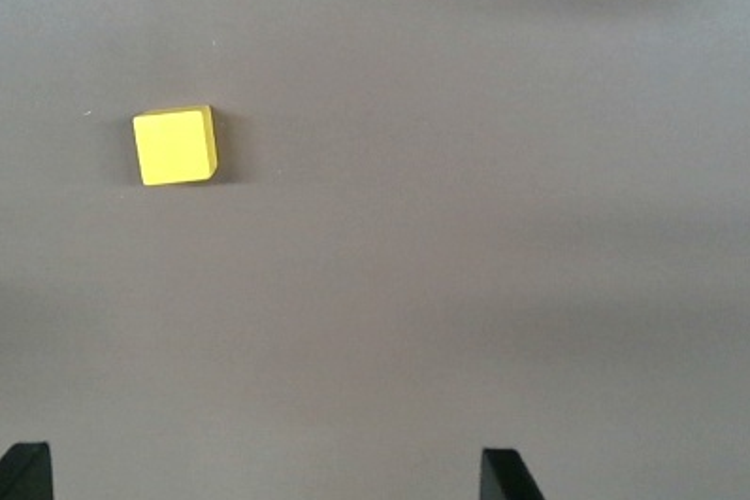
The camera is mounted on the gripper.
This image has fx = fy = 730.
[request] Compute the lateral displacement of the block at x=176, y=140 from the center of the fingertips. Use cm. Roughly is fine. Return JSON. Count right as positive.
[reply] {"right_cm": -9}
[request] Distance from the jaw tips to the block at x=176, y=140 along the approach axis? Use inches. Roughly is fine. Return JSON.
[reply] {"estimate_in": 14}
